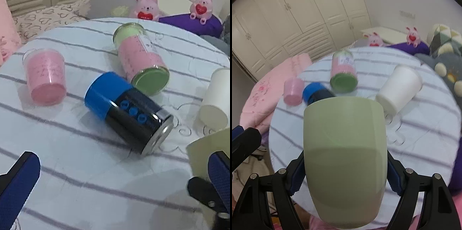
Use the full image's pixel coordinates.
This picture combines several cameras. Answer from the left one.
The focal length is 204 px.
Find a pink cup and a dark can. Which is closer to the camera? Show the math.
Pink cup: at (46, 79), depth ≈ 26.7 cm
Dark can: at (130, 112), depth ≈ 23.8 cm
Compare the depths: 23.8 < 26.7
Closer: dark can
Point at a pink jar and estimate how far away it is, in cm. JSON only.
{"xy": [142, 58], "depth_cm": 30.5}
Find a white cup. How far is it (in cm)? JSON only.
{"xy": [222, 95], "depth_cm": 27.9}
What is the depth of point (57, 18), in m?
1.30
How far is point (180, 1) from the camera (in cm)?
132.0
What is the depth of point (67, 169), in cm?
23.4
